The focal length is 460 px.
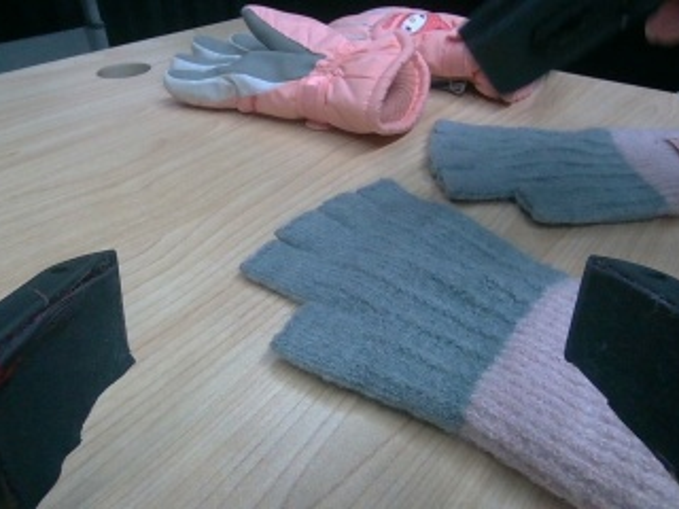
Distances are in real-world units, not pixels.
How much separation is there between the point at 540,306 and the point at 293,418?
0.310 ft

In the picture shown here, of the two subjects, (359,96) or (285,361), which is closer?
(285,361)

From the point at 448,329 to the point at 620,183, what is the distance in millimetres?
152

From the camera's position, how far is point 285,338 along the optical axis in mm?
158

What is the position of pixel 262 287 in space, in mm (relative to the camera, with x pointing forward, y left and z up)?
(189, 32, -14)

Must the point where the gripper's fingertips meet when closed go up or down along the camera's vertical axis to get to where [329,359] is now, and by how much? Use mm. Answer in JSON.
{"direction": "down", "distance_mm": 27}

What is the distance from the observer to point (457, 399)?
140mm

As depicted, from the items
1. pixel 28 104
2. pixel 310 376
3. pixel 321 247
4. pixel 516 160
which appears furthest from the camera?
pixel 28 104

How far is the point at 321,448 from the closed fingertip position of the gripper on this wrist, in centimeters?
5.4

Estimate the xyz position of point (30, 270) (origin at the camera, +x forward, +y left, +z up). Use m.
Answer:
(0.192, 0.136, -0.007)

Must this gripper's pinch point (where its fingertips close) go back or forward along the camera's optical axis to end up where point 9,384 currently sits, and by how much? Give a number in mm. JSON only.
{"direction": "back", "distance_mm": 56}

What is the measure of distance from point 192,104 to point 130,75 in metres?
0.115

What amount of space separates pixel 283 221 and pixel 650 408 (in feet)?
0.573

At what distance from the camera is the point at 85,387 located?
2.91 inches

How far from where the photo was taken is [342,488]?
0.415 ft

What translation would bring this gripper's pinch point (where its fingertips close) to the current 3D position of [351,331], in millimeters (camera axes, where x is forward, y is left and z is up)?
(46, -3, -19)

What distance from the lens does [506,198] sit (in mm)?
250

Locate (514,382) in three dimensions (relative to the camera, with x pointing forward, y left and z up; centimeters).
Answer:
(14.2, -5.2, -3.8)

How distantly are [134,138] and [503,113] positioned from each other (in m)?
0.262

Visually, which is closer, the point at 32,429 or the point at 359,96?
the point at 32,429

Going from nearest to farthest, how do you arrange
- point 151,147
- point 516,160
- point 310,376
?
1. point 310,376
2. point 516,160
3. point 151,147

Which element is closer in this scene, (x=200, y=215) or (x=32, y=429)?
(x=32, y=429)

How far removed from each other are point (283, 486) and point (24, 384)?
8.4cm

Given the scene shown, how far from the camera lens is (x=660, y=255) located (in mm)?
215

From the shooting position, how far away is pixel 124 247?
8.14 inches

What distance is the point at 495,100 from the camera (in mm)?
364

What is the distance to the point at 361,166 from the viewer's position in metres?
0.274
